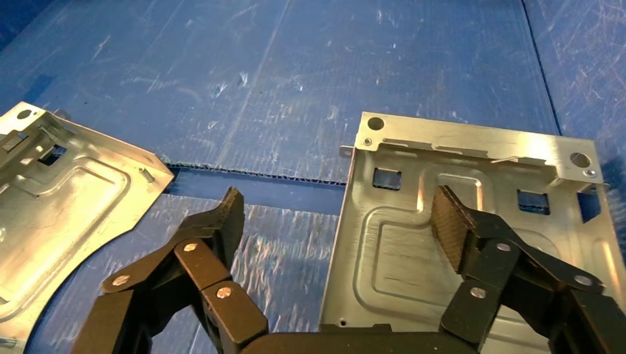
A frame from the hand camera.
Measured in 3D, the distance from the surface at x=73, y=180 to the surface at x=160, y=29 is 0.145 m.
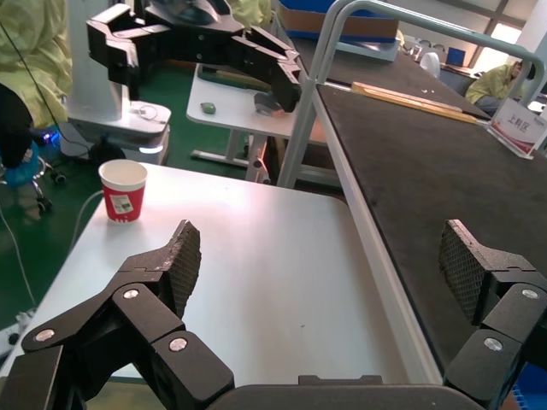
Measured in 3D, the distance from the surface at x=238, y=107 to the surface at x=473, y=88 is 3.440 m.
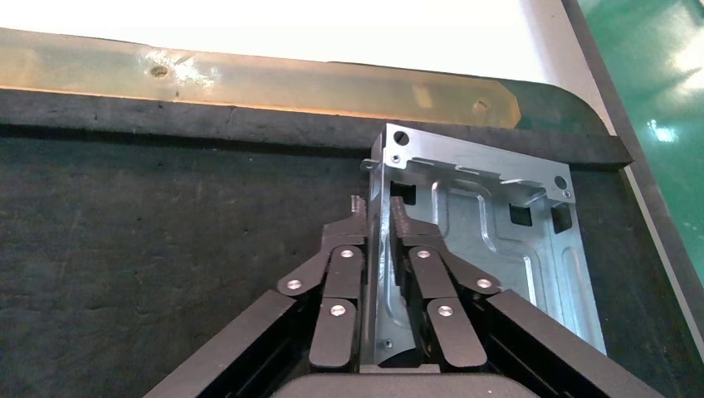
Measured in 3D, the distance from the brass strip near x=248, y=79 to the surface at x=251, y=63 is 0.012 m.
